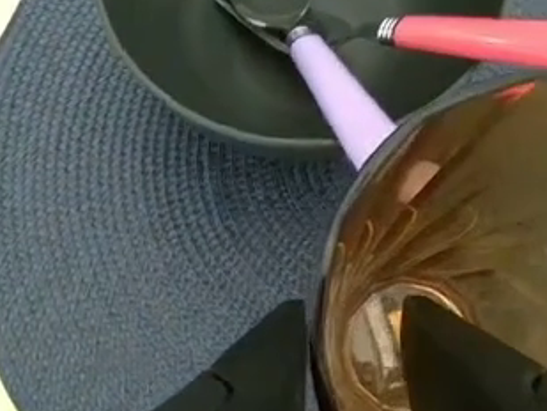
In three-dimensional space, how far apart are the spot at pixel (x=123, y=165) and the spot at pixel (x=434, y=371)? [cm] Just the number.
20
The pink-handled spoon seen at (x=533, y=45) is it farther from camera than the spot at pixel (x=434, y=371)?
Yes.
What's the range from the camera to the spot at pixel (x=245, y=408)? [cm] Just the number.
6
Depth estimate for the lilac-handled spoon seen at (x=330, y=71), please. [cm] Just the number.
19
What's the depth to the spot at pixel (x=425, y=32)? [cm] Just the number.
18
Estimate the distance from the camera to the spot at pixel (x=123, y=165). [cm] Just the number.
26
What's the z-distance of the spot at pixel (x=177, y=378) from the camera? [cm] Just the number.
24
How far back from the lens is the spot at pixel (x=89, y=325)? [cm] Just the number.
24
